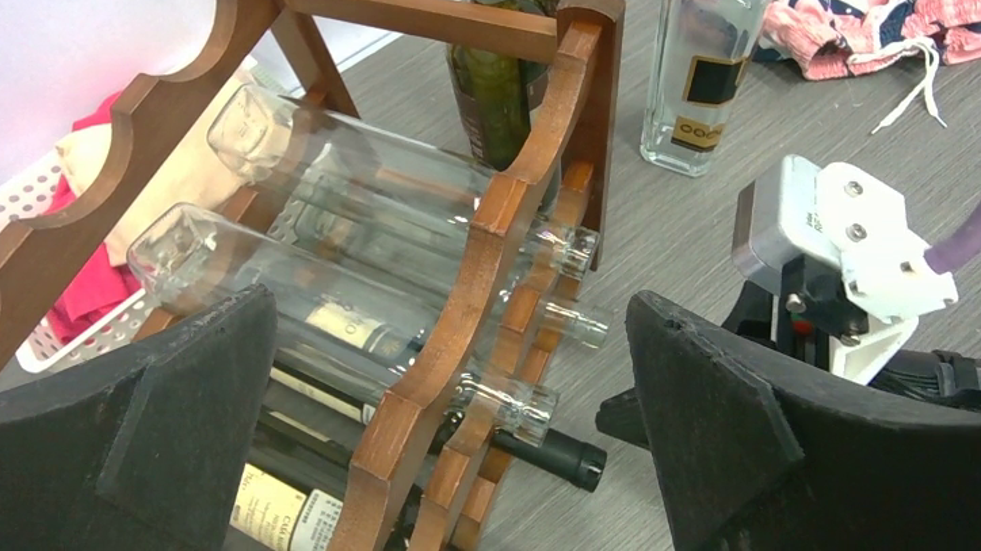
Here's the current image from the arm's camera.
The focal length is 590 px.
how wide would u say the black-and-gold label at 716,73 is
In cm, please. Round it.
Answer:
3 cm
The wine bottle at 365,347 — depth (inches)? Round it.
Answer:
12 in
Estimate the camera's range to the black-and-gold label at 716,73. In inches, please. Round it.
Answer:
16 in
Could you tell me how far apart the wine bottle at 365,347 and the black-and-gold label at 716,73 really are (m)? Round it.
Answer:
0.30 m
